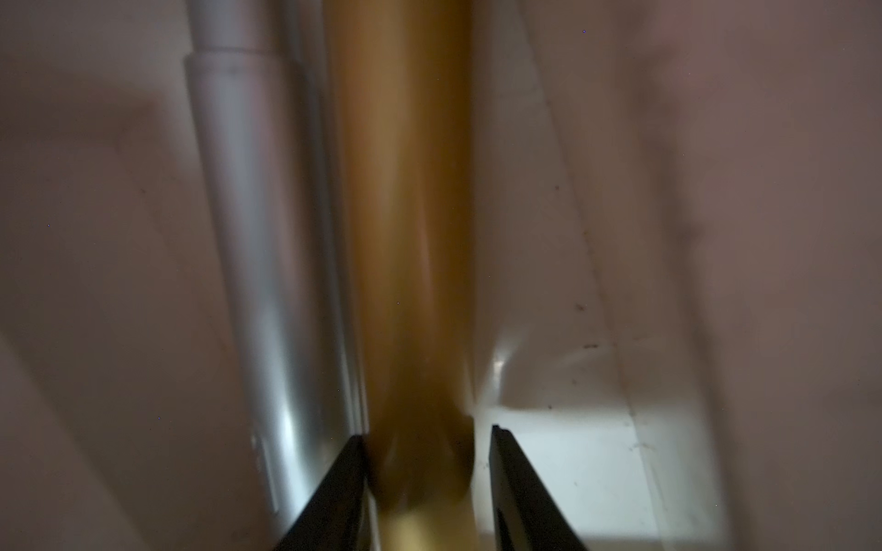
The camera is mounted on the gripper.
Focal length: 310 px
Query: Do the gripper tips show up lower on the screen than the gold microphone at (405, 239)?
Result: yes
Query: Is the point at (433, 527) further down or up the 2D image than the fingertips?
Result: down
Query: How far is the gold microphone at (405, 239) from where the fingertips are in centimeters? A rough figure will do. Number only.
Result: 6
